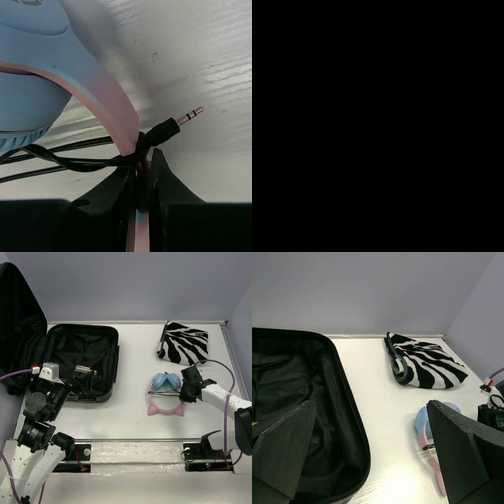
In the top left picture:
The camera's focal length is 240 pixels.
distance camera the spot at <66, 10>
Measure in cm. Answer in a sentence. The distance between the lens and the spot at <66, 10> is 13.1 cm.
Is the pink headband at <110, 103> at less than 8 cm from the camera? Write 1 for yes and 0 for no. 0
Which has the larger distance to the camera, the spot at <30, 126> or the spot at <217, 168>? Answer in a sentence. From the camera's viewpoint, the farther of the spot at <30, 126> and the spot at <217, 168> is the spot at <217, 168>.
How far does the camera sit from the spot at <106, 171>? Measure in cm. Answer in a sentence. The range from the camera to the spot at <106, 171> is 17.5 cm.
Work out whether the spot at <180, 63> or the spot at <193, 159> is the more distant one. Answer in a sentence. Ranking the spot at <180, 63> and the spot at <193, 159> by depth, the farther comes out as the spot at <193, 159>.
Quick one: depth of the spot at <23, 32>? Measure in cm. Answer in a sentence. The camera is separated from the spot at <23, 32> by 8.5 cm.
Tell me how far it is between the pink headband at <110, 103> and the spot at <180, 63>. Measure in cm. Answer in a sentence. The real-world distance between the pink headband at <110, 103> and the spot at <180, 63> is approximately 5.4 cm.
